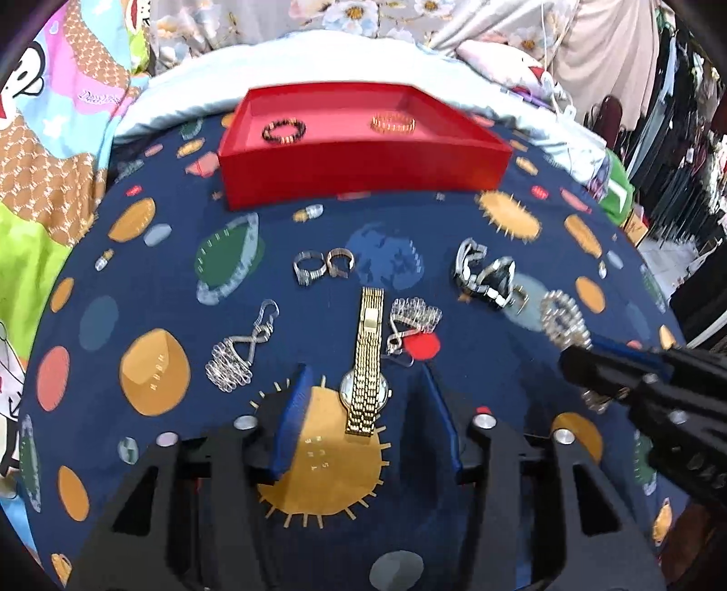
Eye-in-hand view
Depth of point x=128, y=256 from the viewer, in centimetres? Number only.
15.7
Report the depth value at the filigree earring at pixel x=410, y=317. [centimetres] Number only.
15.3
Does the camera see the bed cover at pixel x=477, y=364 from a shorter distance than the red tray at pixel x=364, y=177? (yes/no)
Yes.
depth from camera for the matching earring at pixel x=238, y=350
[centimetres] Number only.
13.1
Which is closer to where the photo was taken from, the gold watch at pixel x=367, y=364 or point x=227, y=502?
point x=227, y=502
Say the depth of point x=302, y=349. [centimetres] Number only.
13.6
